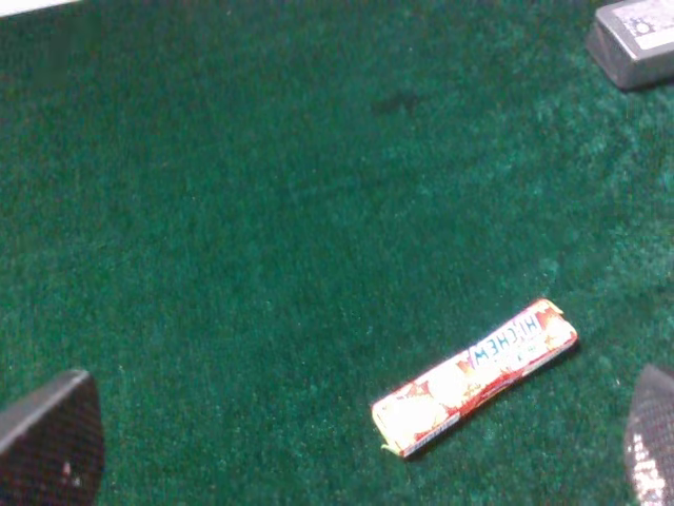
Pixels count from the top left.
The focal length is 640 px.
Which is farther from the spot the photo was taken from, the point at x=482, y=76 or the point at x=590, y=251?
The point at x=482, y=76.
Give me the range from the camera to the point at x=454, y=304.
About 40.2 centimetres.
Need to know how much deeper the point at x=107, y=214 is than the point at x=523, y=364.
About 8.9 centimetres.
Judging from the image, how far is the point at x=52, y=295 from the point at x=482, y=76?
About 35.8 centimetres.
